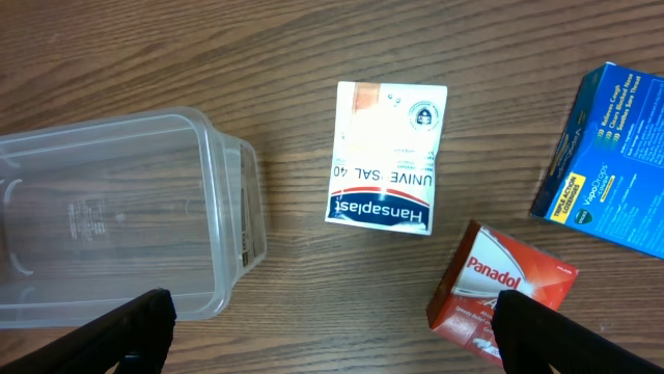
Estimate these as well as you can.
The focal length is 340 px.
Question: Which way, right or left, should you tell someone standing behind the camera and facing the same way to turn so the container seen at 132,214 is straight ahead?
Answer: left

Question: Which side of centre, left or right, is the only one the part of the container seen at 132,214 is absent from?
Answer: right

